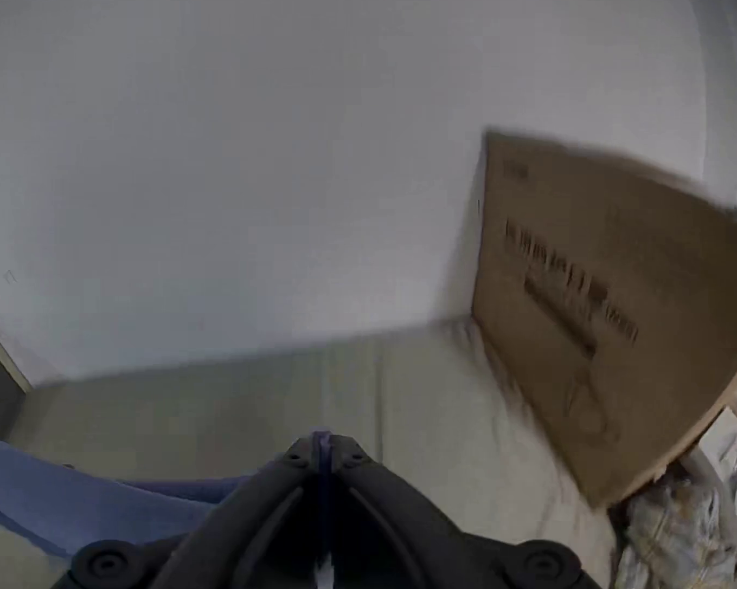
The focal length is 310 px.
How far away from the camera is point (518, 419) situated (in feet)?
1.700

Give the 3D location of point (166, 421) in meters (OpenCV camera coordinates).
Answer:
(-0.424, 0.269, 0.520)

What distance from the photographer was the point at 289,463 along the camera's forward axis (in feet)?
0.273

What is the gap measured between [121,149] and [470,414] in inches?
33.40

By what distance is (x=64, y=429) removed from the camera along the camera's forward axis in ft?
1.489

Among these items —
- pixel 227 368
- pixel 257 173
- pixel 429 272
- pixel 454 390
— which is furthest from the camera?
pixel 429 272

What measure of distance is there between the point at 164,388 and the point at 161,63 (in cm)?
70.6

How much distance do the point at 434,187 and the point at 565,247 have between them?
0.301 metres

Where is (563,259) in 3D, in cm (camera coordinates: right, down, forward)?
(33.4, -6.2, 46.2)

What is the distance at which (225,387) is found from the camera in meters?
0.609

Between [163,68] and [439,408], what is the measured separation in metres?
0.822

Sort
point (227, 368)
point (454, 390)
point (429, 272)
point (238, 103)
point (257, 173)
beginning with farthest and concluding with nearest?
point (429, 272) → point (227, 368) → point (454, 390) → point (257, 173) → point (238, 103)

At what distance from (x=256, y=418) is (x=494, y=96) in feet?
2.706

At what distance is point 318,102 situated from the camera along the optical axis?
490 millimetres

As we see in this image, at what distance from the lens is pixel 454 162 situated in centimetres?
61.5

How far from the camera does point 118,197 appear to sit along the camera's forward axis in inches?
18.36

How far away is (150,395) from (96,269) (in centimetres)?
33.1

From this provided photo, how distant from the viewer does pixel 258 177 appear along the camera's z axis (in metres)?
0.538

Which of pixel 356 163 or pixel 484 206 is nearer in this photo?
pixel 356 163

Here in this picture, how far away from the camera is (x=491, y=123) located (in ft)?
1.890

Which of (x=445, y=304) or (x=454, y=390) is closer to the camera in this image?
(x=454, y=390)

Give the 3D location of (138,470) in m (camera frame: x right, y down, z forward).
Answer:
(-0.433, 0.339, 0.410)

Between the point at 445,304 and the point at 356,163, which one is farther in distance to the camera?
the point at 445,304
